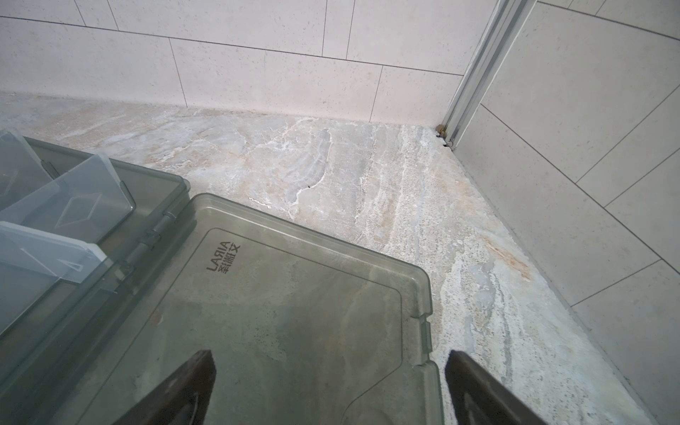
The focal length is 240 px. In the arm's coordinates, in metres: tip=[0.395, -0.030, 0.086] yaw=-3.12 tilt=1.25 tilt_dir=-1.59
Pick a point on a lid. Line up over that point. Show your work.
Lid: at (294, 312)
Spot straight below the gripper: (312, 406)
Offset right in the picture ≈ -0.017 m
Offset up in the picture ≈ 0.053 m
Picture right, in the arm's axes = (cos(yaw), sin(yaw)) = (cos(-3.12), sin(-3.12)) = (-1.000, -0.022)
Picture up, in the arm's axes = (-sin(yaw), cos(yaw)) = (0.022, -1.000)
Move = offset right · picture right + offset up · picture up = -0.017 · (-1.000, -0.022) + 0.053 · (0.022, -1.000) = (0.018, -0.053) m
Target = tip + move = (0.395, -0.030) + (0.018, -0.053) = (0.413, -0.083) m
Distance to move = √(0.018² + (-0.053)²) = 0.056 m
Lined up before moving (within 0.02 m)? 0.056 ≥ 0.02, so no
